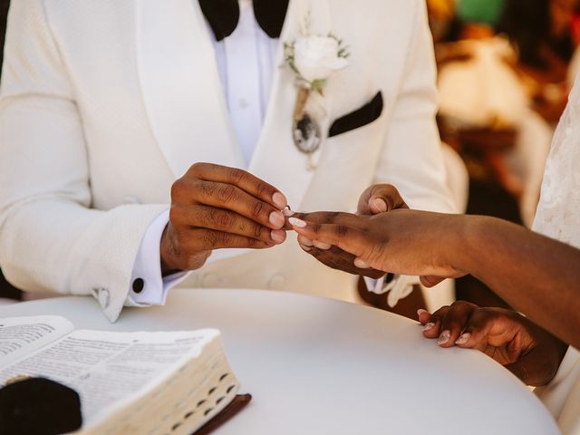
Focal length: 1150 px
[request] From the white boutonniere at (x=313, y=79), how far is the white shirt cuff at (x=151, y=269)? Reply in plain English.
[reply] The direct distance between the white boutonniere at (x=313, y=79) and the white shirt cuff at (x=151, y=269) works out to 26.0 cm.
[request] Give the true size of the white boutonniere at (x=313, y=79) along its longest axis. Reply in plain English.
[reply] The overall length of the white boutonniere at (x=313, y=79) works out to 15.0 cm.
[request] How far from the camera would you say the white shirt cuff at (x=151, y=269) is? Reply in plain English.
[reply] Seen from the camera, the white shirt cuff at (x=151, y=269) lies at a depth of 104.0 cm.
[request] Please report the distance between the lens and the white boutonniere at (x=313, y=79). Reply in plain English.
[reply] The white boutonniere at (x=313, y=79) lies at roughly 114.5 cm from the camera.
